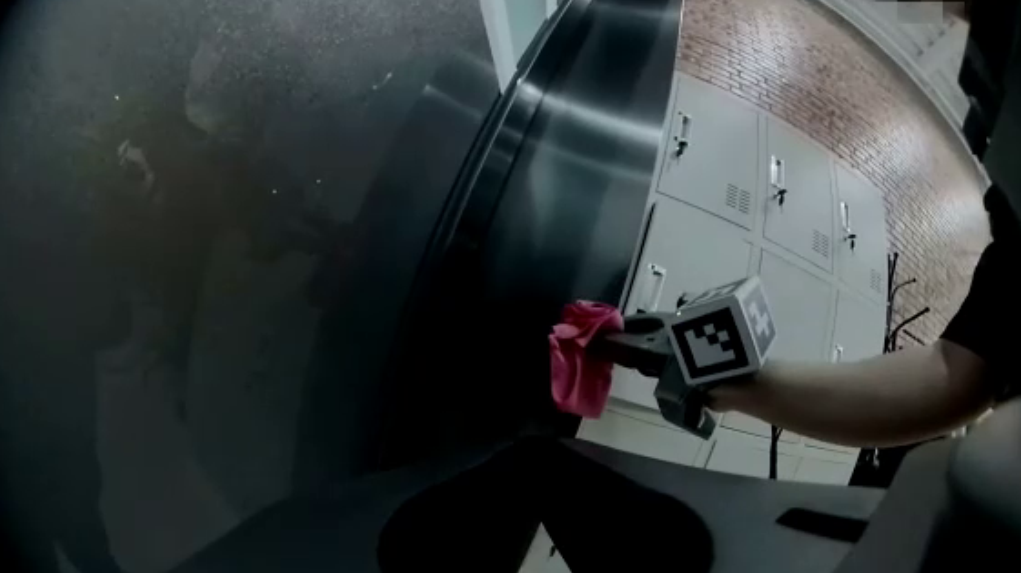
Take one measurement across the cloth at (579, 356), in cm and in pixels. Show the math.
True size ≈ 13.4 cm
Opposite edges: (568, 413), (591, 302)
Size in the image = √((591 − 568)² + (413 − 302)²) = 113 px
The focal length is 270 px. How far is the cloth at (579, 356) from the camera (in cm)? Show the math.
Depth = focal length × true size / size in the image = 270 × 13.4 / 113 = 32.0 cm
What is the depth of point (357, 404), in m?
0.21
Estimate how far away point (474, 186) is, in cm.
29.3
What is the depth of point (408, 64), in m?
0.16
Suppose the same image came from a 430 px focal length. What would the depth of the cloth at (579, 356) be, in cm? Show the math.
Depth = focal length × true size / size in the image = 430 × 13.4 / 113 = 51.0 cm
